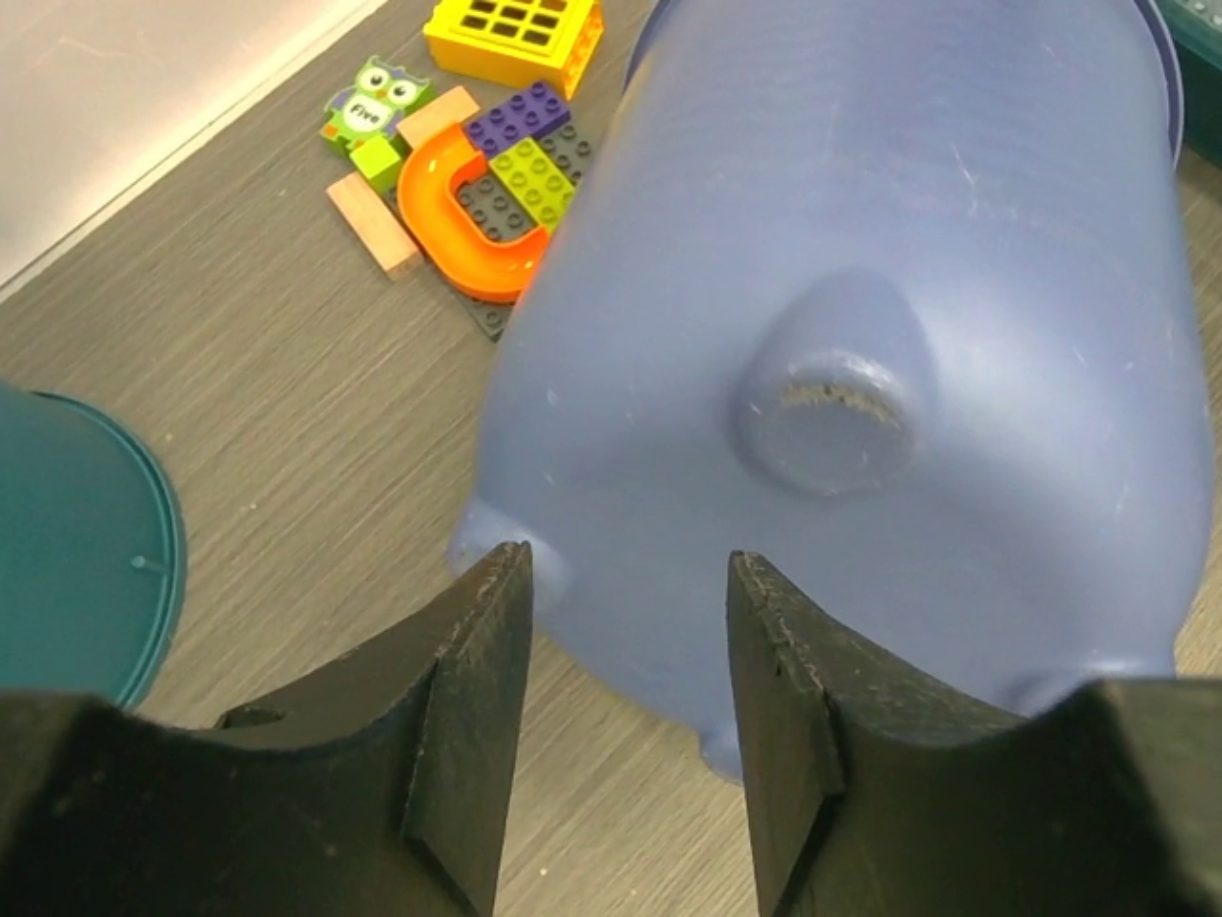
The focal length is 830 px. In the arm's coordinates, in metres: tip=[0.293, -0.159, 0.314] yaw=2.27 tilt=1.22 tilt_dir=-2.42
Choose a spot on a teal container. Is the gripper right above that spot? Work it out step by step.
Teal container: pixel (6, 524)
Spot straight below the gripper: (671, 694)
Offset right in the picture ≈ -0.281 m
Offset up in the picture ≈ 0.060 m
Picture right, in the arm's axes = (cos(yaw), sin(yaw)) = (cos(2.27), sin(2.27)) = (-0.644, 0.765)
Picture up, in the arm's axes = (-sin(yaw), cos(yaw)) = (-0.765, -0.644)
Move = offset right × picture right + offset up × picture up = -0.281 × (-0.644, 0.765) + 0.060 × (-0.765, -0.644) = (0.135, -0.254) m
Target = tip + move = (0.293, -0.159) + (0.135, -0.254) = (0.428, -0.413) m
Distance to move = √(0.135² + (-0.254)²) = 0.288 m
Lined up (within 0.02 m)? 0.288 ≥ 0.02, so no
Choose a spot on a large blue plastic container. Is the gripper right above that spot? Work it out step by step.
Large blue plastic container: pixel (946, 447)
Spot straight below the gripper: (671, 694)
Offset right in the picture ≈ 0.066 m
Offset up in the picture ≈ 0.028 m
Picture right, in the arm's axes = (cos(yaw), sin(yaw)) = (cos(2.27), sin(2.27)) = (-0.644, 0.765)
Picture up, in the arm's axes = (-sin(yaw), cos(yaw)) = (-0.765, -0.644)
Move = offset right × picture right + offset up × picture up = 0.066 × (-0.644, 0.765) + 0.028 × (-0.765, -0.644) = (-0.064, 0.032) m
Target = tip + move = (0.293, -0.159) + (-0.064, 0.032) = (0.229, -0.127) m
Distance to move = √((-0.064)² + 0.032²) = 0.072 m
Lined up (within 0.02 m)? 0.072 ≥ 0.02, so no
